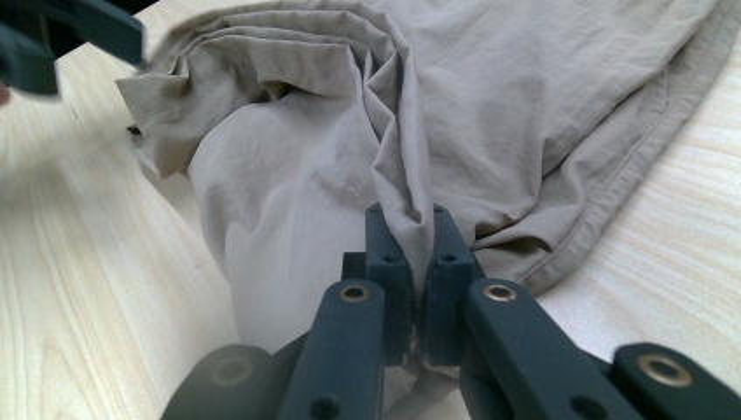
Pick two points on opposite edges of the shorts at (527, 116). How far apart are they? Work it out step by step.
Actual size ≈ 26.2 cm
Endpoints: (195, 191), (717, 74)
Size in pixels = √((717 - 195)² + (191 - 74)²) = 535 px
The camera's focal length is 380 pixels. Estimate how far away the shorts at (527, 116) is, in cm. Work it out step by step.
Depth = focal length · actual size / size in pixels = 380 · 26.2 / 535 = 18.6 cm
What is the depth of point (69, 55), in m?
0.425
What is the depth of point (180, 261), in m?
0.199
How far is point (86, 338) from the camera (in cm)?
18.4
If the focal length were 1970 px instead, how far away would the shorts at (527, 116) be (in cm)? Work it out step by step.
Depth = focal length · actual size / size in pixels = 1970 · 26.2 / 535 = 96.5 cm
